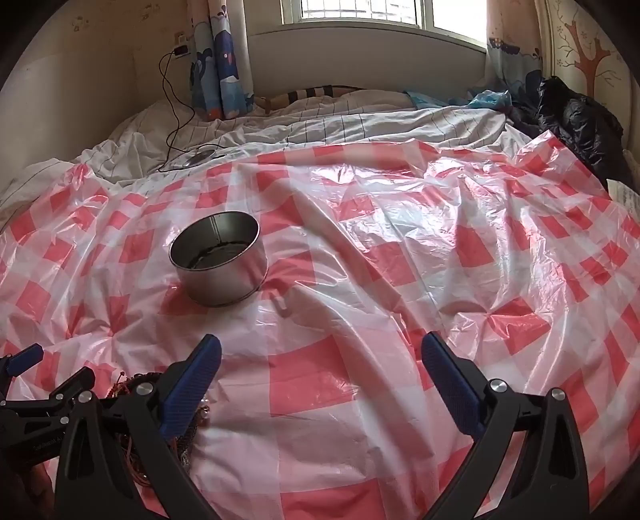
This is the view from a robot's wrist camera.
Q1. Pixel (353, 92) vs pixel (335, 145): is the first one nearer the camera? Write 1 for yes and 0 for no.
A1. 0

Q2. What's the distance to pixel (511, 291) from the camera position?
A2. 19.9 cm.

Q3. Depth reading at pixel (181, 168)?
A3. 56.7 cm.

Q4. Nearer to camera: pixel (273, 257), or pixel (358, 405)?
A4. Pixel (358, 405).

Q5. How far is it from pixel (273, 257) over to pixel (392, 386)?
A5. 18.7 cm.

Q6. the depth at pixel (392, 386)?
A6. 13.2 cm.

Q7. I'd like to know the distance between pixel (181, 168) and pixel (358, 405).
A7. 70.2 cm.

